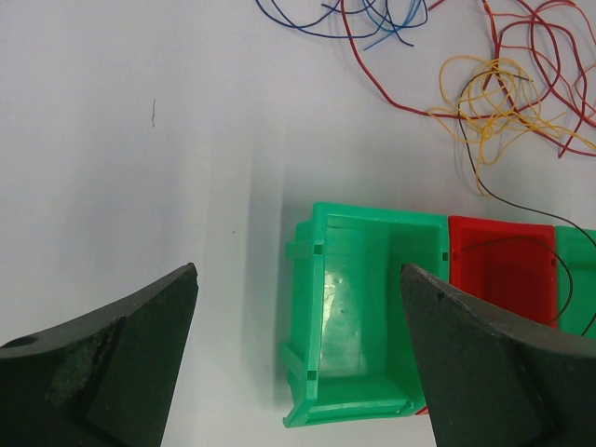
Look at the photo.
> How far left/right must the TCP travel to sit in line with the green bin @ (348,358)? Measure in cm. A rough figure will do. Use signs: + is right.
+5
> how far ahead along the gripper direction is the green bin @ (348,358)
Measure in cm. A rough figure will do.
4
